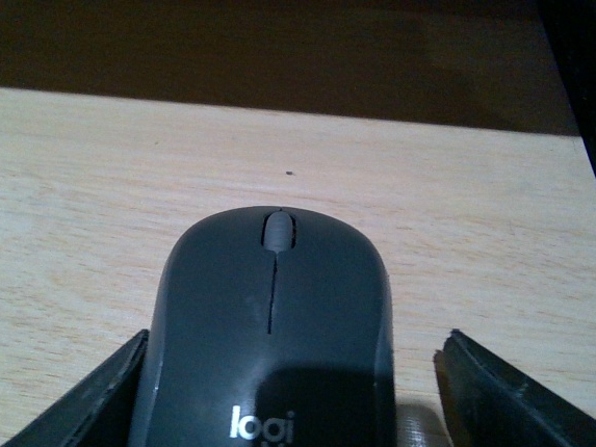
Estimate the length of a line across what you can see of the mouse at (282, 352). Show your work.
Real size ~ 5.1 cm
Edge pixels: (148, 352), (392, 352)
Size in pixels = 392 - 148 = 244 px
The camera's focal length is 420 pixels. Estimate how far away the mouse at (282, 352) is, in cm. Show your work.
Distance from the camera = focal length * real size / size in pixels = 420 * 5.1 / 244 = 8.8 cm
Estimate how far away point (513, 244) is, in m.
0.13
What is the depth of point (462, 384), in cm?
9.2
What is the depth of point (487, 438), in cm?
8.4
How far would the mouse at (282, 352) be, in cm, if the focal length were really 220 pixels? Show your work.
Distance from the camera = focal length * real size / size in pixels = 220 * 5.1 / 244 = 4.6 cm
